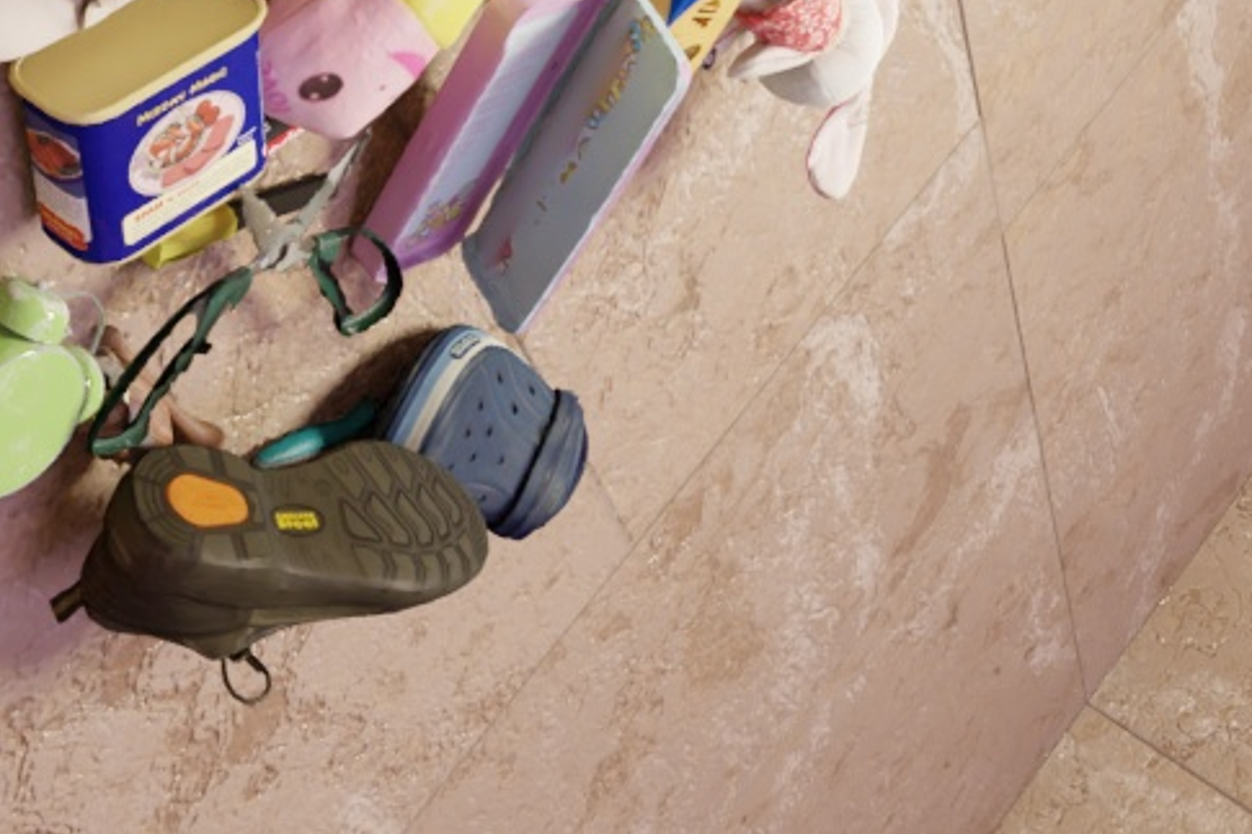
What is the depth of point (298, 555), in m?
1.17
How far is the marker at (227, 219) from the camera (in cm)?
116.7
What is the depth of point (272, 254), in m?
1.15
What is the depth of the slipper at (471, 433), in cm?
139.4
